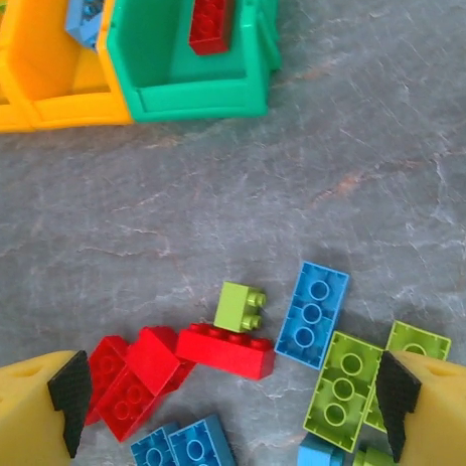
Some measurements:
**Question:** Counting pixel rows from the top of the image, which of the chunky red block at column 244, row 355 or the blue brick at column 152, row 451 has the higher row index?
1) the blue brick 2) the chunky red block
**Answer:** 1)

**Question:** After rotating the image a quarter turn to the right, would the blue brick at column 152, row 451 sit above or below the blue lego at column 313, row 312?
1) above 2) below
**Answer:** 1)

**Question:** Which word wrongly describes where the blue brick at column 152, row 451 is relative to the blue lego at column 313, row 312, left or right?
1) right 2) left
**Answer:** 1)

